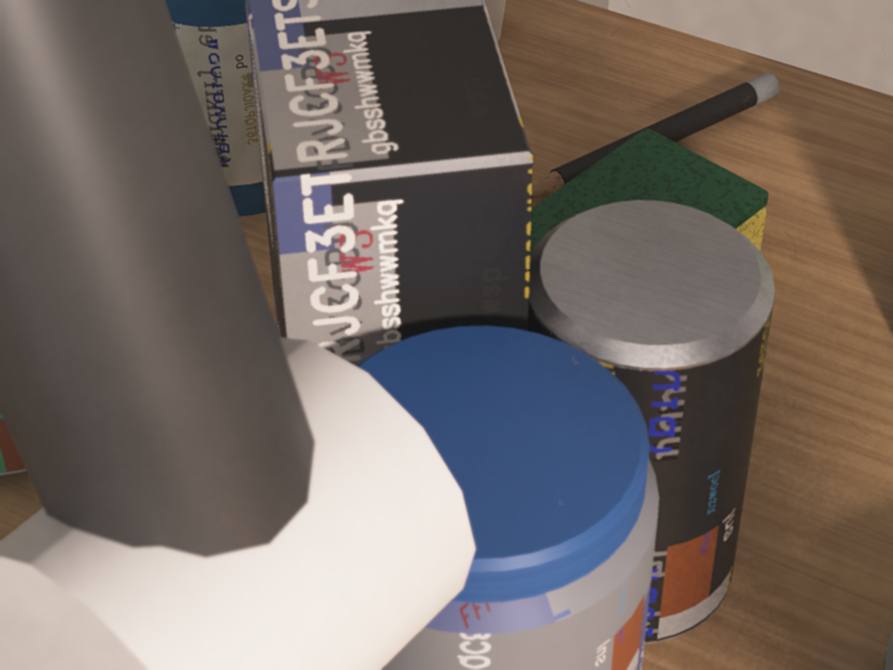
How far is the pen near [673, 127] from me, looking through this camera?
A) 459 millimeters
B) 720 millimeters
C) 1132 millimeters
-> B
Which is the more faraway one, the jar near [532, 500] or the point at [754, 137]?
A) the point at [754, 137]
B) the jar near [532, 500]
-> A
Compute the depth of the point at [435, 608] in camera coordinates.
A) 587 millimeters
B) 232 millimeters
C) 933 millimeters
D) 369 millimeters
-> D
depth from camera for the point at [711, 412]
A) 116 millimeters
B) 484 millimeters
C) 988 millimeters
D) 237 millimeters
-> B
